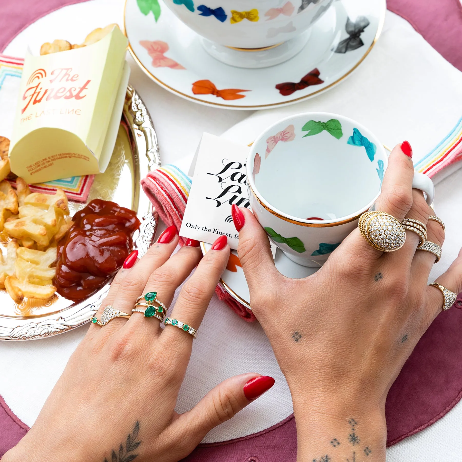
The span of the white porcelain teacup at pixel <316, 181> from edge to edge is 3 inches.
The yellow french fry box measures 3 inches across.
The longest measurement of the yellow french fry box is around 5 inches.
